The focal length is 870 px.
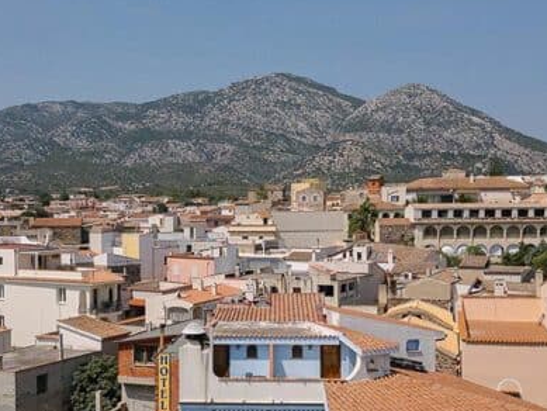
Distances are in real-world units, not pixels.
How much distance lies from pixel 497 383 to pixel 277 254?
120 feet

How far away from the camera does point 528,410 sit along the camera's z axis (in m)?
20.4

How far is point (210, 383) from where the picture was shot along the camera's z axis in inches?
889

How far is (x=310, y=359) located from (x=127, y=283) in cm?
2822

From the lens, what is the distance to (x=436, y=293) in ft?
149

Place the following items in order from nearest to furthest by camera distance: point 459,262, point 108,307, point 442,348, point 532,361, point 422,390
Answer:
point 422,390, point 532,361, point 442,348, point 108,307, point 459,262

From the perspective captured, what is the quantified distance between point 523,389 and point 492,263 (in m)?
42.8

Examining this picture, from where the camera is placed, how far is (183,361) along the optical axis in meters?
22.7

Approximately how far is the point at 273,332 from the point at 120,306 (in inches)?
923

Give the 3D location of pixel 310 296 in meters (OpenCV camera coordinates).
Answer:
(1.23, 3.09, 29.58)

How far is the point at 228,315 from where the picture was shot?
1022 inches

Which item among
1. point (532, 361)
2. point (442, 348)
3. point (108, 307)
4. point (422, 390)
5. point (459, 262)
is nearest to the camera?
point (422, 390)

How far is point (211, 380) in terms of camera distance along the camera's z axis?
22.6m

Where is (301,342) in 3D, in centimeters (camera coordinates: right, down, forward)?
(73, 362, 2293)

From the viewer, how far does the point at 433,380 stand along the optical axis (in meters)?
22.7

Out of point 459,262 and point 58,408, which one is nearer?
point 58,408

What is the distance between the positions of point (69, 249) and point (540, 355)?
35.7m

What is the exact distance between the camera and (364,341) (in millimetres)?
23192

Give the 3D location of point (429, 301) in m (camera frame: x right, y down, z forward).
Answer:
(7.78, 4.84, 43.89)

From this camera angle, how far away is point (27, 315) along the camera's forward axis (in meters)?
45.5

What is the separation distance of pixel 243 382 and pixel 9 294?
27.1 meters

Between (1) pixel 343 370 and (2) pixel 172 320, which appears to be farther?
(2) pixel 172 320
